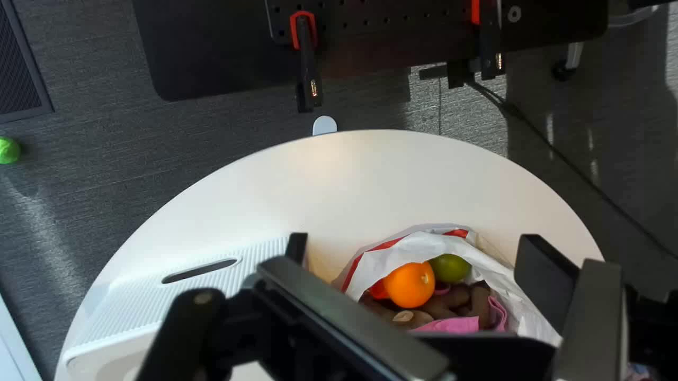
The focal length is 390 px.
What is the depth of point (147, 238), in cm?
55.6
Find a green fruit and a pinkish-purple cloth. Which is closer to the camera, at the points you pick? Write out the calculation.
Green fruit: pixel (451, 266), depth ≈ 57.1 cm
Pinkish-purple cloth: pixel (453, 324), depth ≈ 51.9 cm
Depths: 51.9 < 57.1
Closer to the camera: pinkish-purple cloth
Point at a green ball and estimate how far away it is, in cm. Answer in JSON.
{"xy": [10, 150], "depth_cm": 115.2}
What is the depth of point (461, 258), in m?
0.566
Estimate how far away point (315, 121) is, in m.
1.304
